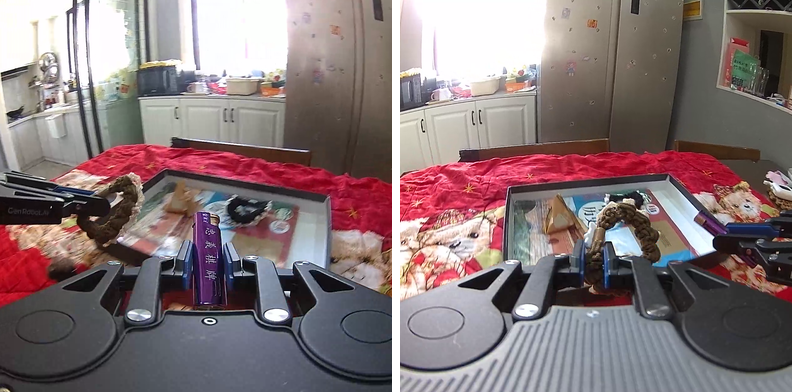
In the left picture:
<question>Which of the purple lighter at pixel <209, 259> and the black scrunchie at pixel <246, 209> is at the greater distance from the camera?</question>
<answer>The black scrunchie.</answer>
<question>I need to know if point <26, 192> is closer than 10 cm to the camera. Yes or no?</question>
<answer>No.</answer>
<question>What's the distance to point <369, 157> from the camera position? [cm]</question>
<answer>Approx. 105.5 cm.</answer>
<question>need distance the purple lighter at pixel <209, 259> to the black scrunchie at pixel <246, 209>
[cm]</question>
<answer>Approx. 25.7 cm.</answer>
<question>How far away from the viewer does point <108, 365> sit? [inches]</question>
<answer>Approx. 1.5 in.</answer>
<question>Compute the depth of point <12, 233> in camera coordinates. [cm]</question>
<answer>Approx. 36.8 cm.</answer>
